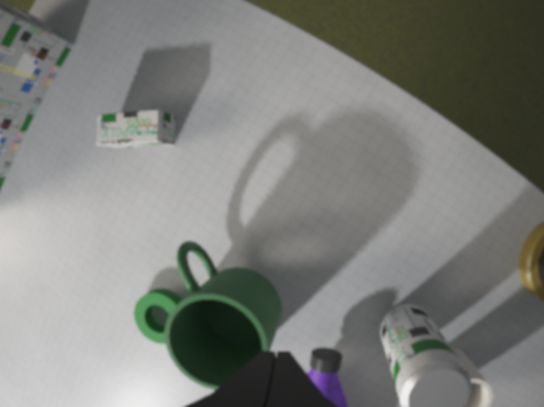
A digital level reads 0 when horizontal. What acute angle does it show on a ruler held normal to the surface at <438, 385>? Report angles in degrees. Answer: 90
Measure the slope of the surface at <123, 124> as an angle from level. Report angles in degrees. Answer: 0
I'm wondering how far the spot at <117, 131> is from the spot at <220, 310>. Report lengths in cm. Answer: 20.6
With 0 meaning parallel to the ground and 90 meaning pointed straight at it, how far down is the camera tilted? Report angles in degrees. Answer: 80
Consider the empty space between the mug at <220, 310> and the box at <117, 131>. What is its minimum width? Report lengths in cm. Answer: 9.5
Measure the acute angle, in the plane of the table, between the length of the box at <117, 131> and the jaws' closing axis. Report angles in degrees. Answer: 1
